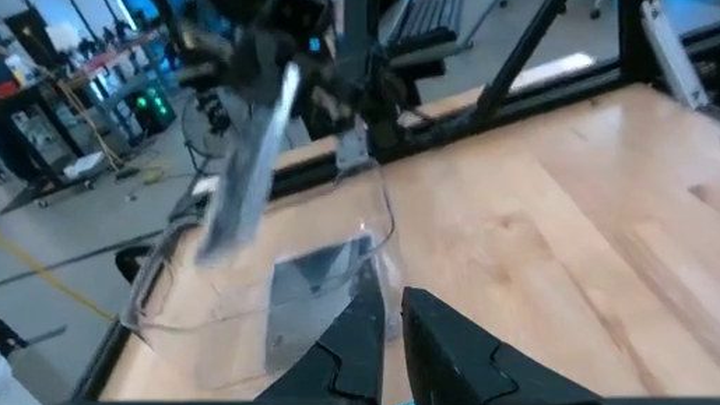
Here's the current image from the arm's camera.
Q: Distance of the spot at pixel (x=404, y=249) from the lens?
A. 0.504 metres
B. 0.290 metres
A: A
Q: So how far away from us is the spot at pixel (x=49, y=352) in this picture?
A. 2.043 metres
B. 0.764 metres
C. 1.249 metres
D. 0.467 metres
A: A
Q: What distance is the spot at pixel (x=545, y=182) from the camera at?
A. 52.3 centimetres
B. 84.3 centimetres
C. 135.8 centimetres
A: A
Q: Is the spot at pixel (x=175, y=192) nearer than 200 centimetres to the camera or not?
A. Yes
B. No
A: B
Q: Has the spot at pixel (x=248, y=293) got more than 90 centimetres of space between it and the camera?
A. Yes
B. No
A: B
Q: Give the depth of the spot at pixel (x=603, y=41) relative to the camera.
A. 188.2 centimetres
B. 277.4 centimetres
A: B
